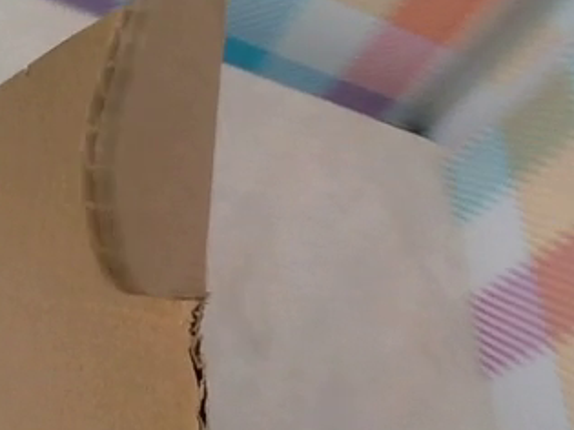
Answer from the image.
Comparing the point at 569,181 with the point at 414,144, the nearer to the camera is the point at 569,181.
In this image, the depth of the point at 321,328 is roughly 62.0 cm.
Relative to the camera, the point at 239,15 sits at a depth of 78.0 cm.
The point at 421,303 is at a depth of 70.0 cm.
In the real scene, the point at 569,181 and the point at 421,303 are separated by 16.6 cm, point to point.
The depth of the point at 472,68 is 83.1 cm.
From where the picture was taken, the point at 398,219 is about 74.9 cm away.
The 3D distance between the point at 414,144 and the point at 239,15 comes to 23.8 cm.
